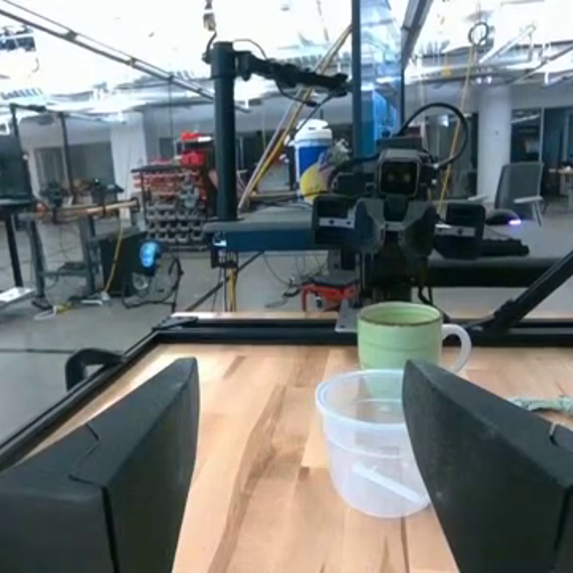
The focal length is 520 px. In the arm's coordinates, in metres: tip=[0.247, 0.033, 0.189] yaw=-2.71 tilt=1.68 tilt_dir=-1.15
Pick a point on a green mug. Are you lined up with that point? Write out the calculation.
Green mug: pixel (401, 328)
Spot straight below the gripper: below the picture
Gap right in the picture ≈ 0.100 m
Gap up in the picture ≈ 0.292 m
Picture right, in the arm's axes = (cos(yaw), sin(yaw)) = (cos(-2.71), sin(-2.71)) = (-0.908, -0.418)
Picture up, in the arm's axes = (-sin(yaw), cos(yaw)) = (0.418, -0.908)
Move = gap right * picture right + gap up * picture up = 0.100 * (-0.908, -0.418) + 0.292 * (0.418, -0.908) = (0.031, -0.307) m
Goal = tip + move = (0.247, 0.033) + (0.031, -0.307) = (0.278, -0.274) m
Length of the move = sqrt(0.031^2 + (-0.307)^2) = 0.309 m
Lined up (within 0.02 m)? 0.309 >= 0.02, so no
